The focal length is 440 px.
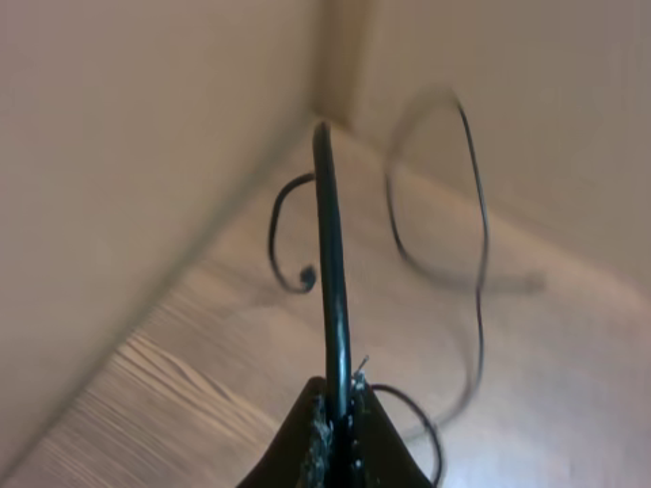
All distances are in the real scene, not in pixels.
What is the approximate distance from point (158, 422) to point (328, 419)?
0.42 metres

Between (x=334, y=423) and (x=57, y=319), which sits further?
(x=57, y=319)

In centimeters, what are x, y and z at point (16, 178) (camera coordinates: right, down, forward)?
(-19.1, -4.1, 27.9)

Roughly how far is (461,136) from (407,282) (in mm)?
190

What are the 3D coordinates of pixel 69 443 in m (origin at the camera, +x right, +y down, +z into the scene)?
(-0.243, 0.191, 0.427)

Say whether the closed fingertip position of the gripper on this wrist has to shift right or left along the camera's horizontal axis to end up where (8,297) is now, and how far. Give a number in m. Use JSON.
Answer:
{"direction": "left", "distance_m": 0.230}

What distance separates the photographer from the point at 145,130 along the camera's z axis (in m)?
0.36

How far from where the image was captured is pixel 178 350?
474 mm

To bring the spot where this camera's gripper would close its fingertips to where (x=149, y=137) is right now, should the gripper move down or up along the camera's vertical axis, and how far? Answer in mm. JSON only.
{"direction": "up", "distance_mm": 122}

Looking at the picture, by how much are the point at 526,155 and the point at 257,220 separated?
33.1 cm

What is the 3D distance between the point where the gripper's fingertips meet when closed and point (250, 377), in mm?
395

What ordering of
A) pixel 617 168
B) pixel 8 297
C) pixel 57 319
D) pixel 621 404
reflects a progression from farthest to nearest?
pixel 621 404, pixel 617 168, pixel 57 319, pixel 8 297

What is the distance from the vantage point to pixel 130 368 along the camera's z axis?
463 millimetres

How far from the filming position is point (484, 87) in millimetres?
467

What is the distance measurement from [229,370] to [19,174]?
274mm

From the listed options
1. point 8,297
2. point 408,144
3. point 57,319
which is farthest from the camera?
point 408,144

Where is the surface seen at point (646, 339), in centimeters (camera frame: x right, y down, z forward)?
(39.4, 11.8, 52.0)

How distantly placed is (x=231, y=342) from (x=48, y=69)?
31.0 cm

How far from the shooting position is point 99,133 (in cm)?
32.0

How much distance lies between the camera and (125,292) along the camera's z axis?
1.503 feet

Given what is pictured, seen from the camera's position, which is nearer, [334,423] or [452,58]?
[334,423]

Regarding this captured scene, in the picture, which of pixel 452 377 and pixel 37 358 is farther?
pixel 452 377

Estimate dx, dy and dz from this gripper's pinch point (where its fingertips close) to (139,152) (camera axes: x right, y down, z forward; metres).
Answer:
(-0.155, -0.109, 0.271)

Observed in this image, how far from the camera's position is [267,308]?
0.50 m

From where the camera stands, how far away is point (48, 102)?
0.27m

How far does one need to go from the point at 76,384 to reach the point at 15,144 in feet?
0.92

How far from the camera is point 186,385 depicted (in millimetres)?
459
